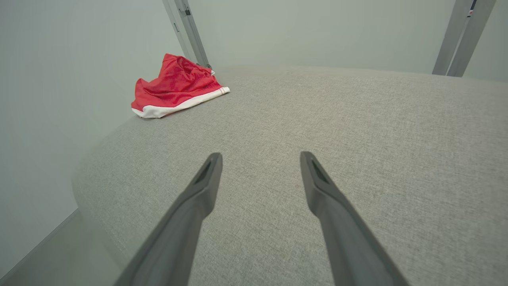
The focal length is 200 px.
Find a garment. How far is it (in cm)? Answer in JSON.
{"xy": [175, 85], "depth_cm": 41.8}
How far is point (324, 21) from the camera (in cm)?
63.3
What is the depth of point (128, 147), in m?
0.35
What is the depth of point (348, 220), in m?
0.07
